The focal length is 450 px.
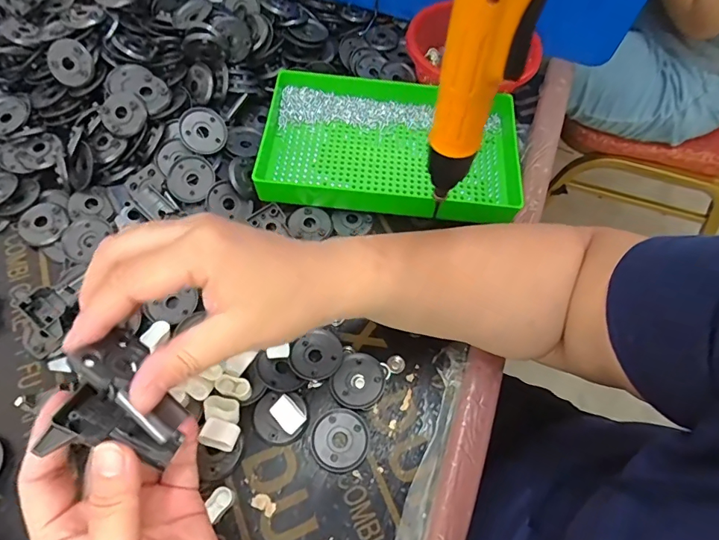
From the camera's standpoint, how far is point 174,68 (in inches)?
18.04

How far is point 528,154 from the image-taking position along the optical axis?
0.475 meters

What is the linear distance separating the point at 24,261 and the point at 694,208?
3.819ft

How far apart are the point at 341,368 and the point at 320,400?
0.029 m

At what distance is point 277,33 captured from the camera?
48.0 centimetres

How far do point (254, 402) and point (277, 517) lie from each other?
8.1 centimetres

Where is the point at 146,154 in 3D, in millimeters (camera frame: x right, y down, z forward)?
(-200, -109, 422)

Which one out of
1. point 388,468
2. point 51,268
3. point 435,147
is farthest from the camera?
point 51,268

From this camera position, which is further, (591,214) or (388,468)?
(591,214)

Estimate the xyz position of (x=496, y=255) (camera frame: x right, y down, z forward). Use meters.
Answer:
(0.097, -0.010, 0.319)

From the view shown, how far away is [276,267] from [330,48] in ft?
1.242

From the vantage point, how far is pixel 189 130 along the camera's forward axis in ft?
1.375

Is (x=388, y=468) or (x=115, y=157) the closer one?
(x=388, y=468)

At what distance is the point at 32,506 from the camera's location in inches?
8.96

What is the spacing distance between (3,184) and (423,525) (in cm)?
46.6

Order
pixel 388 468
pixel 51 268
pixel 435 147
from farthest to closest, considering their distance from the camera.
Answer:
pixel 51 268 → pixel 388 468 → pixel 435 147

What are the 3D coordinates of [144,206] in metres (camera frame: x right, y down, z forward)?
(-0.191, -0.057, 0.399)

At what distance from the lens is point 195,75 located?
17.27 inches

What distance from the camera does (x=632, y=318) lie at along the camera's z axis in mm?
277

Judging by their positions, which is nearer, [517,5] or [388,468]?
[517,5]

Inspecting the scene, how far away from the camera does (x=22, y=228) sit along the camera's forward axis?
15.57 inches

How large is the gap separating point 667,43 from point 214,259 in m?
0.837

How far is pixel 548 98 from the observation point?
51.0 centimetres
